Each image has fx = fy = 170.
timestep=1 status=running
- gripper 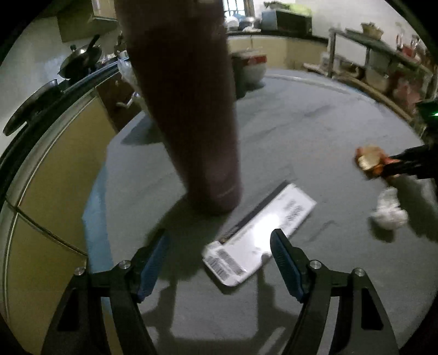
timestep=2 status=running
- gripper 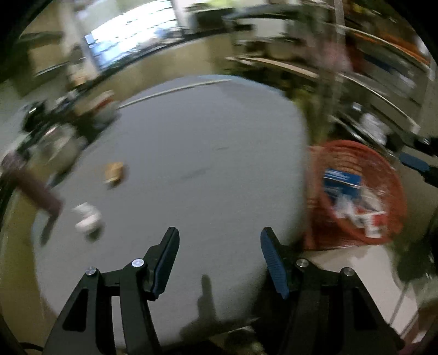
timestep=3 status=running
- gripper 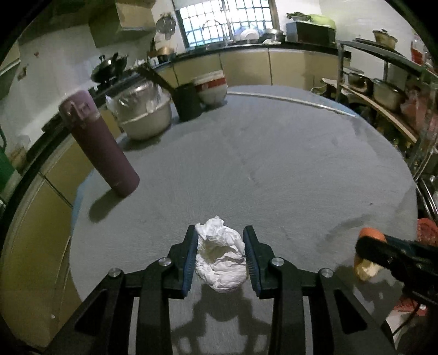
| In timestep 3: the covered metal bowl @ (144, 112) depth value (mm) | 379 |
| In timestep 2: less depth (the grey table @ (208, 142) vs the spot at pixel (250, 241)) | spot at pixel (250, 241) |
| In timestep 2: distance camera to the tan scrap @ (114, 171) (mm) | 273 |
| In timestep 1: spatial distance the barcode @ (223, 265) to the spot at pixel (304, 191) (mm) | 131 |
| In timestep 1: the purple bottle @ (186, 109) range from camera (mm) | 88 |
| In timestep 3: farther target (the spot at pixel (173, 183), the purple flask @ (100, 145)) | spot at pixel (173, 183) |
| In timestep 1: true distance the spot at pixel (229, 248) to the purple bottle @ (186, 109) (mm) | 119 |
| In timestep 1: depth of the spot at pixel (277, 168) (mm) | 214 |
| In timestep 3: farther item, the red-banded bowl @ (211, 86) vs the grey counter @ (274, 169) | red-banded bowl |
